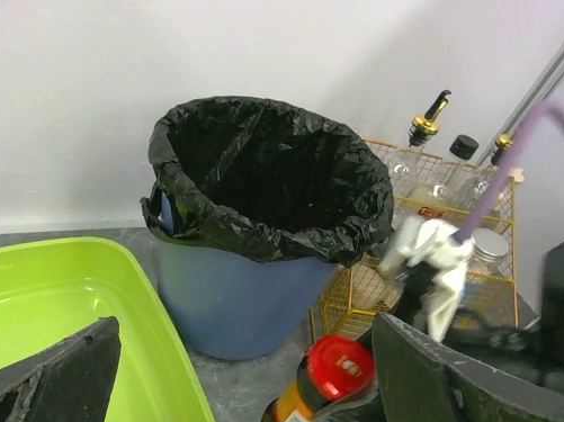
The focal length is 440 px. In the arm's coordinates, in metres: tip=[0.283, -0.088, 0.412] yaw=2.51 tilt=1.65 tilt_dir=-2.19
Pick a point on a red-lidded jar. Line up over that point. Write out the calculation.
Red-lidded jar: pixel (336, 370)
Spot straight below the gripper: below the image
Error right in the image ≈ 0.112 m
Error up in the image ≈ 0.102 m
Image right, in the arm's axes = (cos(yaw), sin(yaw)) = (cos(2.51), sin(2.51)) = (-0.807, 0.590)
Image up, in the arm's axes = (-sin(yaw), cos(yaw)) = (-0.590, -0.807)
Move = error right × image right + error up × image up = 0.112 × (-0.807, 0.590) + 0.102 × (-0.590, -0.807) = (-0.151, -0.016) m
New position = tip + move = (0.283, -0.088) + (-0.151, -0.016) = (0.132, -0.104) m
Length of the move = √((-0.151)² + (-0.016)²) = 0.152 m
Lined up to begin with (within 0.02 m)? 0.152 ≥ 0.02, so no
